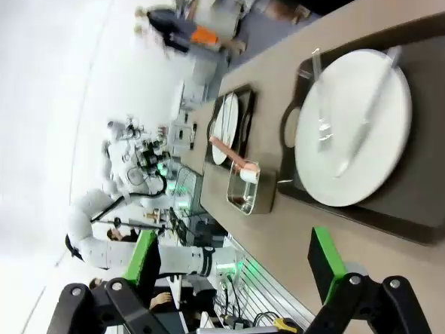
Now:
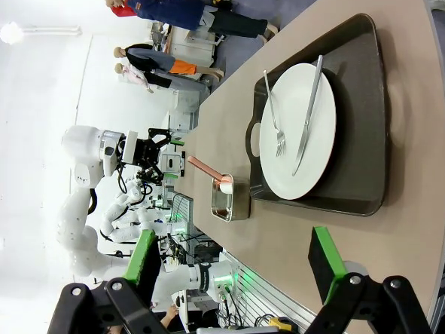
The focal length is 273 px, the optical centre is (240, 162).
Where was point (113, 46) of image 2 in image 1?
[135, 5]
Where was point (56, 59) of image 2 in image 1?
[75, 16]
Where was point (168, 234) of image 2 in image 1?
[170, 208]
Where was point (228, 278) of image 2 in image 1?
[231, 266]
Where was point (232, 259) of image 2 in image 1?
[238, 247]
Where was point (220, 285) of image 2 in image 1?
[222, 272]
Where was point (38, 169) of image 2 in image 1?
[45, 125]
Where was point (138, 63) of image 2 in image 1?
[158, 25]
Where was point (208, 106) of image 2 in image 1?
[232, 80]
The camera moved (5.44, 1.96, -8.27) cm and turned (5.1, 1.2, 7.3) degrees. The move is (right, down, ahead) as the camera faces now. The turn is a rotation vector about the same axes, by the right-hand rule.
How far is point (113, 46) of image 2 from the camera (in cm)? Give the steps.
In image 1: (135, 5)
Lens distortion: too large to triangulate
Estimated depth ~ 508.7 cm
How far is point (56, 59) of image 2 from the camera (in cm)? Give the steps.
In image 1: (75, 16)
Lens distortion: too large to triangulate
Estimated depth ~ 456.1 cm
